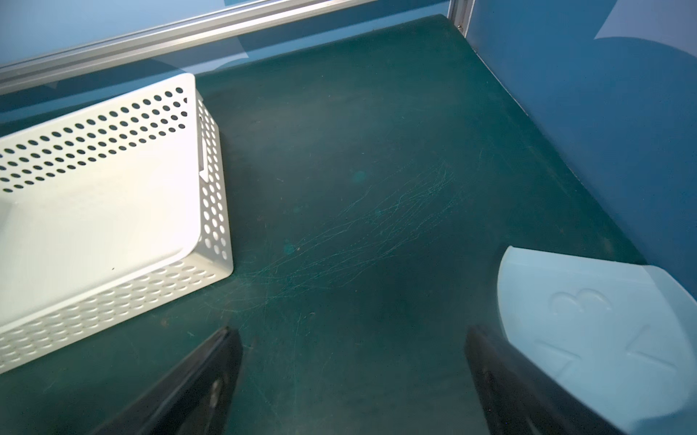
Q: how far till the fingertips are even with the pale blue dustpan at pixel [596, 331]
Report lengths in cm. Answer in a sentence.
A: The remaining forward travel before the fingers are even with the pale blue dustpan at pixel [596, 331] is 8.5 centimeters.
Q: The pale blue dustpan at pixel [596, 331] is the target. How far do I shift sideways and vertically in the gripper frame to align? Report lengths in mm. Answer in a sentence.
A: The alignment correction needed for the pale blue dustpan at pixel [596, 331] in the end effector's frame is 215 millimeters to the right and 96 millimeters down.
